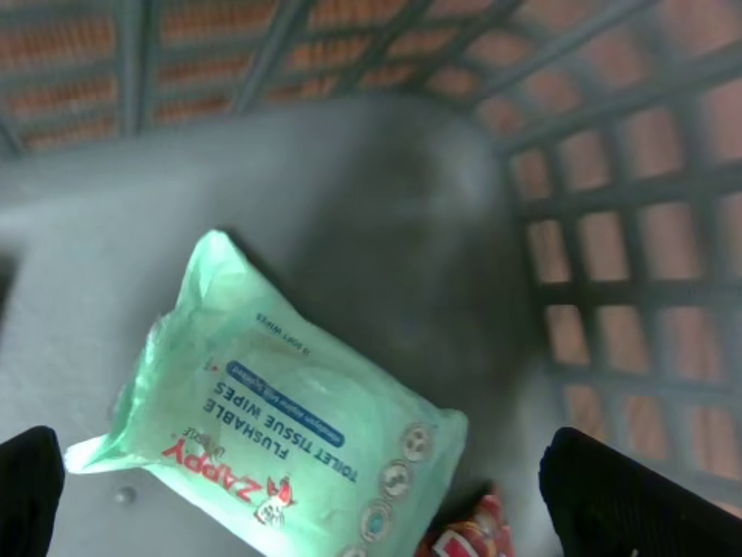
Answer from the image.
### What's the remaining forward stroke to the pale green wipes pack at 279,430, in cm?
Approx. 5.0 centimeters.

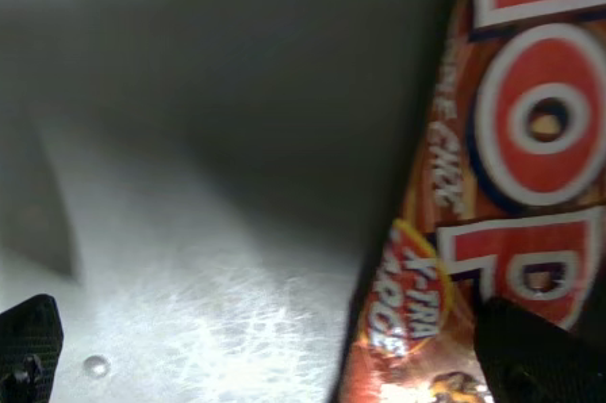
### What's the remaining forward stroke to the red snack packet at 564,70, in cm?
Approx. 0.6 centimeters.

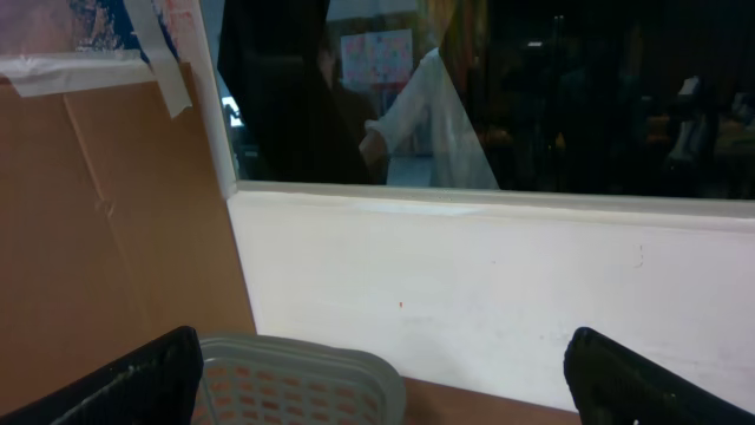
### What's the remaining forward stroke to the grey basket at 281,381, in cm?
Approx. 24.9 centimeters.

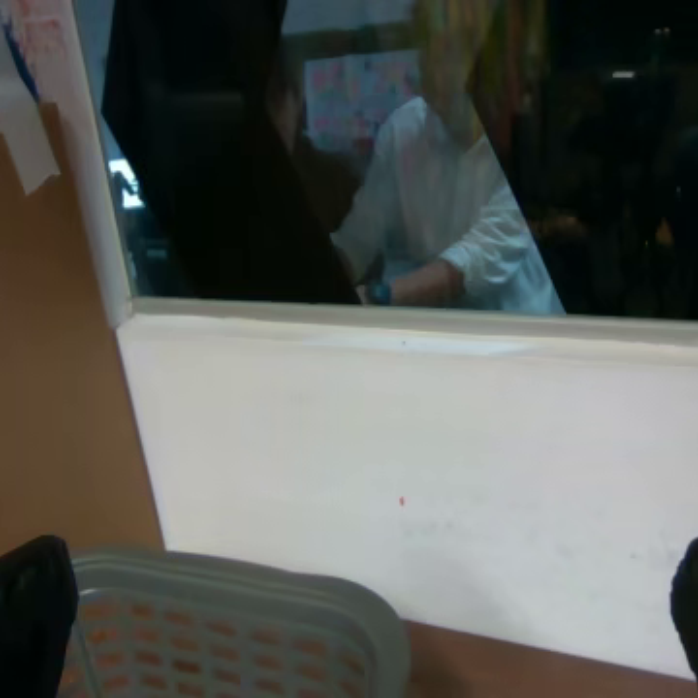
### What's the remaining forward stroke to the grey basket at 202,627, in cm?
Approx. 24.9 centimeters.

